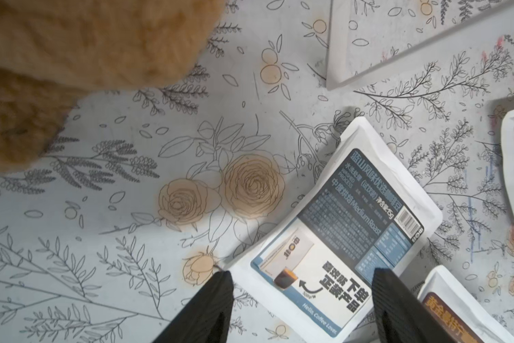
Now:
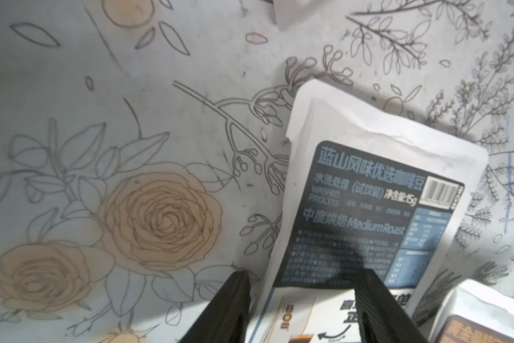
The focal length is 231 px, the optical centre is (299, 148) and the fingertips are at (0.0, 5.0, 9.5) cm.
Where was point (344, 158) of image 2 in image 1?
[364, 163]
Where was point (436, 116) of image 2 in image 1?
[417, 160]
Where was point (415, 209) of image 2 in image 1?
[390, 222]
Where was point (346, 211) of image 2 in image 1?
[353, 194]
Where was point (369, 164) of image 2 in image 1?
[375, 175]
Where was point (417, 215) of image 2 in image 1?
[390, 228]
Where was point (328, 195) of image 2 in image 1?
[348, 178]
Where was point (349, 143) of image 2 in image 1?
[368, 157]
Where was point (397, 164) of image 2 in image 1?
[389, 186]
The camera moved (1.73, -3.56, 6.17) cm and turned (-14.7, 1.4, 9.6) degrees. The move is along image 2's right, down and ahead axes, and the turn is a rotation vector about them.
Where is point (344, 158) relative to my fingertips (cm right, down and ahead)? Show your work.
Same point in image 1: (364, 163)
Lens distortion: small
Without the rotation = (364, 163) rotated by (14.7, -1.4, -9.6) degrees = (356, 93)
Parallax in y = 93 - 158 = -65 px
Pixels from centre = 93 - 148 = -55 px
Depth = (focal length * move down - pixels from centre * move ahead) / parallax = (231 * (-3.56) - (-55) * 6.17) / (-65) = (-822.36 - (-339.35)) / (-65) = -483.01 / (-65) = 7.4 cm
Right of the camera = (x - centre x) * depth / focal length = (344 - 299) * 7.4 / 231 = 1.4 cm
Down from the camera = (y - centre y) * depth / focal length = (158 - 148) * 7.4 / 231 = 0.3 cm
Offset = (right, down, depth) - fingertips = (1.4, 0.3, 7.4) - (0.0, 5.0, 9.5) = (1.4, -4.7, -2.1) cm
Between the fingers? no
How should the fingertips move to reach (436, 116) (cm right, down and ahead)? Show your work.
Same point in image 1: (417, 160)
Lens distortion: small, but non-square pixels can throw off triangulation
Estimated depth: about 10.2 cm
Right of the camera = (x - centre x) * depth / focal length = (436 - 299) * 10.2 / 231 = 6.0 cm
Down from the camera = (y - centre y) * depth / focal length = (116 - 148) * 10.2 / 231 = -1.4 cm
Offset = (right, down, depth) - fingertips = (6.0, -1.4, 10.2) - (0.0, 5.0, 9.5) = (6.0, -6.4, 0.7) cm
Between the fingers? no
